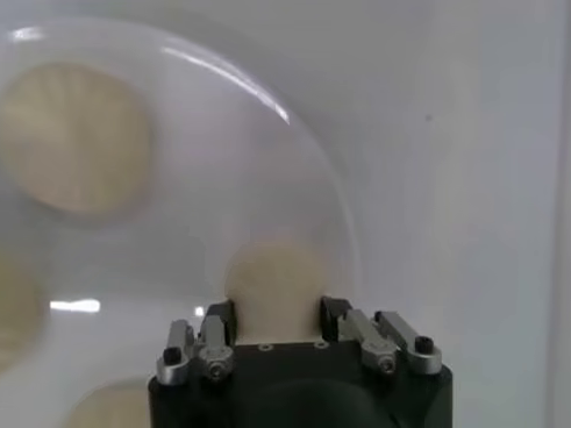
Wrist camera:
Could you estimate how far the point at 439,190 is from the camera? approximately 311 mm
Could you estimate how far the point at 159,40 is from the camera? approximately 221 mm
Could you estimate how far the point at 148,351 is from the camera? approximately 239 mm
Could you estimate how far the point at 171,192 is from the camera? approximately 231 mm
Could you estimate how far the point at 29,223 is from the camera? approximately 219 mm
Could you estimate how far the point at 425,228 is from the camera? approximately 305 mm
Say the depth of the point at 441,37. approximately 319 mm
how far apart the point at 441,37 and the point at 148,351 approximately 324 mm
